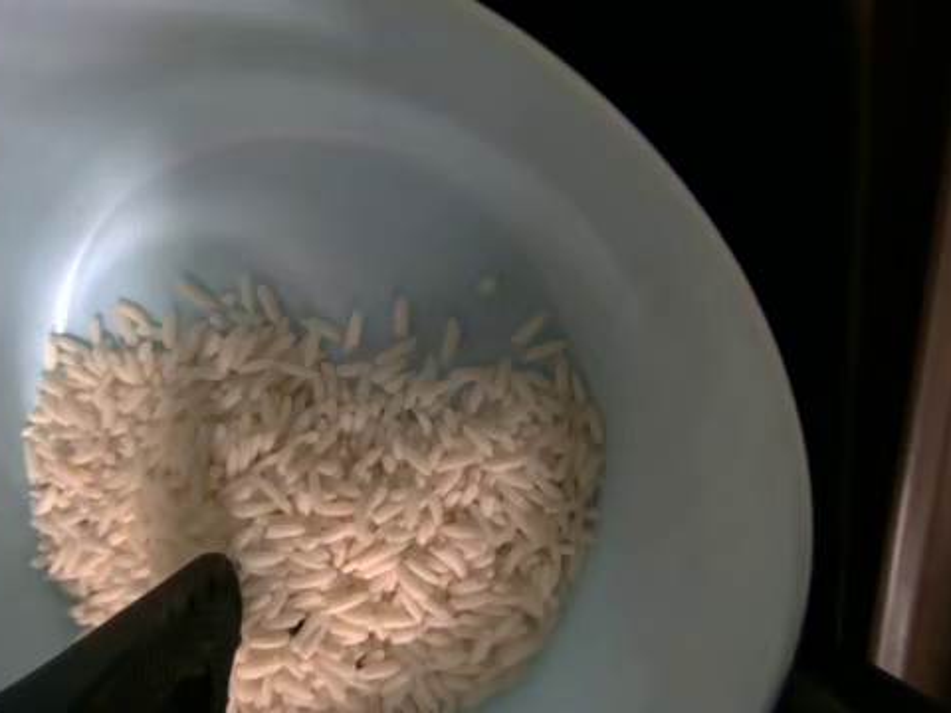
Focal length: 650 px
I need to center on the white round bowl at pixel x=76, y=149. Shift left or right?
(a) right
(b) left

b

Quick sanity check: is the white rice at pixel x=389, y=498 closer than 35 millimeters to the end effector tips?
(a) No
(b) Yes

b

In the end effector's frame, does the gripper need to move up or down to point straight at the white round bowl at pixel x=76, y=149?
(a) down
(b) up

b

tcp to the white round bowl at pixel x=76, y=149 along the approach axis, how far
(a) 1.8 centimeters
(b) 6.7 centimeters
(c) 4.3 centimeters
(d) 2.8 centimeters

d

